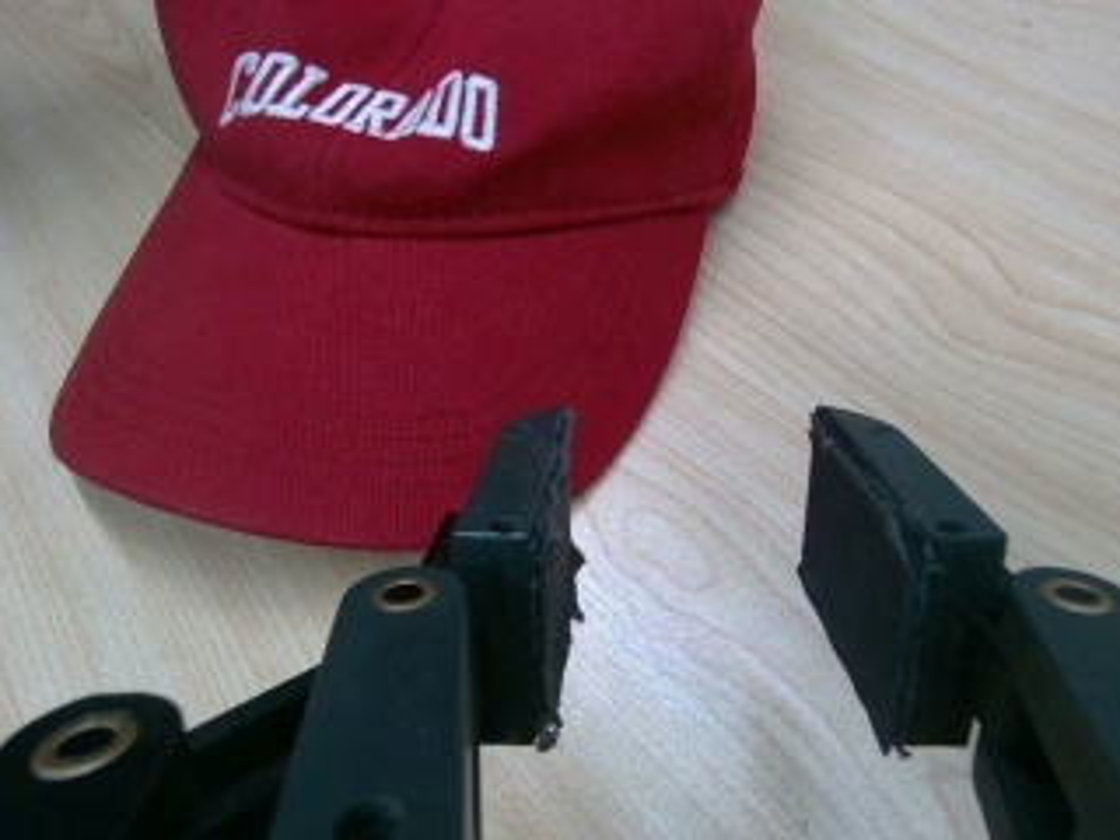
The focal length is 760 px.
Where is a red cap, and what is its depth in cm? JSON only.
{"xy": [411, 271], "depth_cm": 19.7}
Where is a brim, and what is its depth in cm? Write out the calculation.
Position in the image: (309, 369)
Edges: (94, 328), (653, 394)
Apparent span = √((653 − 94)² + (394 − 328)²) = 563 px
Physical span ≈ 14.9 cm
Distance from the camera = focal length × physical span / apparent span = 760 × 14.9 / 563 = 20.1 cm
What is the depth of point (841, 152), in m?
0.24
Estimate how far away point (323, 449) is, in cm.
17.6
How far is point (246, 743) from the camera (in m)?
0.06
